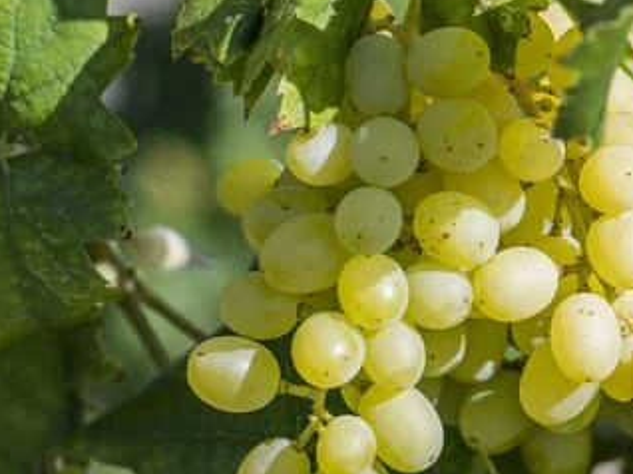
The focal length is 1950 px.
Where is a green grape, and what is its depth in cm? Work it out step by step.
Location: (233, 375)
Edge pixels: (188, 363), (277, 385)
Size in the image = √((277 − 188)² + (385 − 363)²) = 92 px
Real size ≈ 2.0 cm
Distance from the camera = focal length × real size / size in the image = 1950 × 2.0 / 92 = 42.4 cm
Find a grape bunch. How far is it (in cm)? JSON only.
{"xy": [480, 263], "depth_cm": 42.2}
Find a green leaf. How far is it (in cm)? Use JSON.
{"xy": [8, 116], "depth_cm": 50.5}
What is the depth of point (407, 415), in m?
0.42
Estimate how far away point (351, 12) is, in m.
0.43
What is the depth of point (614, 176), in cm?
41.6
